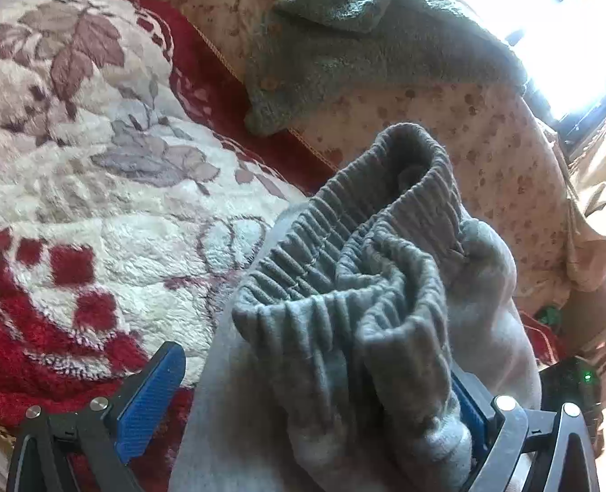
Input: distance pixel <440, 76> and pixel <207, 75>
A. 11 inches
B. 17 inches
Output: B.
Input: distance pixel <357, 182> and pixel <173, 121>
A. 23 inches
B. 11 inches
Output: B.
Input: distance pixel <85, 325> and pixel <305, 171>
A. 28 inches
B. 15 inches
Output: B.
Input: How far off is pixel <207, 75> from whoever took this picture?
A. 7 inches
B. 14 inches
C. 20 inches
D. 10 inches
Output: B.
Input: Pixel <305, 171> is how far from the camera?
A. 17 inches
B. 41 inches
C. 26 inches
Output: A.
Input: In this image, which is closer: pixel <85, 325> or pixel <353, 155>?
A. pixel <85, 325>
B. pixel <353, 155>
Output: A.
